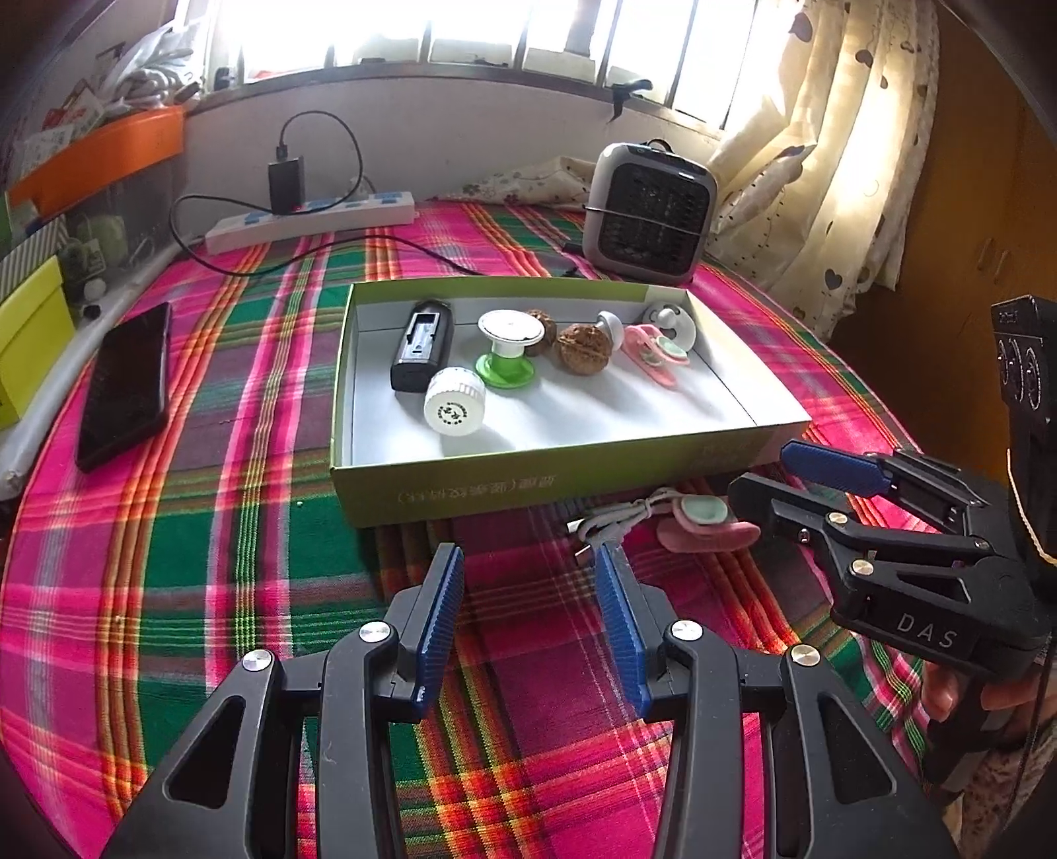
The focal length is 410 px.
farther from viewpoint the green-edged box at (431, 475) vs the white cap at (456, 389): the white cap
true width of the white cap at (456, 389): 2.5 centimetres
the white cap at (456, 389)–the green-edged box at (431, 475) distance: 4.8 centimetres
